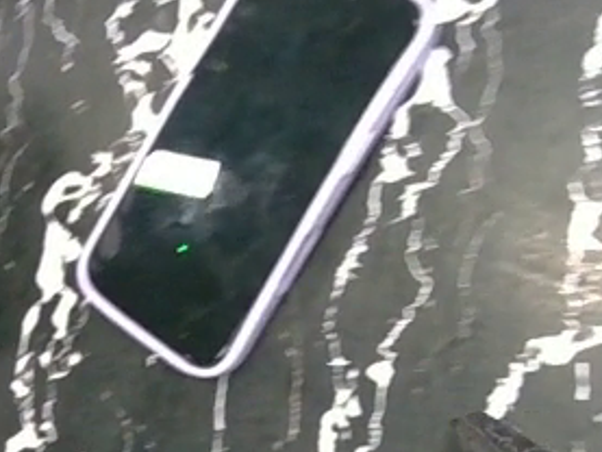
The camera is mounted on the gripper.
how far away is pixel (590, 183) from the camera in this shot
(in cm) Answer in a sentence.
Seen from the camera, pixel (590, 183) lies at a depth of 30.2 cm.
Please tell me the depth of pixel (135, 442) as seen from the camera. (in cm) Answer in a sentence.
The depth of pixel (135, 442) is 34.3 cm.
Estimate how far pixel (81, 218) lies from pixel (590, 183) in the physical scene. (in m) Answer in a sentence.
In the real scene, pixel (590, 183) and pixel (81, 218) are separated by 0.189 m, point to point.
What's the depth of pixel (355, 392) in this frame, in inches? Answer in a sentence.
The z-distance from the camera to pixel (355, 392) is 12.5 in.
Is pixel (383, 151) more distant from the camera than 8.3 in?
Yes.
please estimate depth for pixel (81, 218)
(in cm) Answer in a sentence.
The range from the camera to pixel (81, 218) is 37.0 cm.
